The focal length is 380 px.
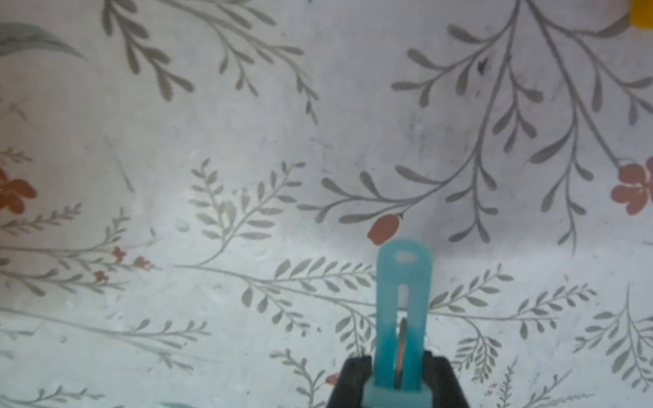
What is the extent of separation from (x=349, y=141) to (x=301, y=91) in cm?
1.7

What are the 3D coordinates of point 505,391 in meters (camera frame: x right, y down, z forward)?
(0.070, 0.068, 0.144)

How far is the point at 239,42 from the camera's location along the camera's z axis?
94mm

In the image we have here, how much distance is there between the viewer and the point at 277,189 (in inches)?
4.40

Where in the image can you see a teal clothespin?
[400,315]

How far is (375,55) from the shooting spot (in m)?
0.09

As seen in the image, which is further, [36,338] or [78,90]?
[36,338]

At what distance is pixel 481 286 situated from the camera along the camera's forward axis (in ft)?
0.40

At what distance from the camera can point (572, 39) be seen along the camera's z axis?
85mm

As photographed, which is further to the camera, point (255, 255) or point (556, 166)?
point (255, 255)

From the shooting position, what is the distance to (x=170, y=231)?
12.1cm

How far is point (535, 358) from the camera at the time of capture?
135 mm

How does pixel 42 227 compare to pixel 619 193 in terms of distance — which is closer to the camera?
pixel 619 193

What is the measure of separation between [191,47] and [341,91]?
37 millimetres

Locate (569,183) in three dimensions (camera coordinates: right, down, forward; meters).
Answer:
(0.073, -0.005, 0.102)

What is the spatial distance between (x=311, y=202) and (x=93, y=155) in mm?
57

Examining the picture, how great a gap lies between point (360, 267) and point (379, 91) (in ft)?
0.17

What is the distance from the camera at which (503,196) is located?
10.6 centimetres
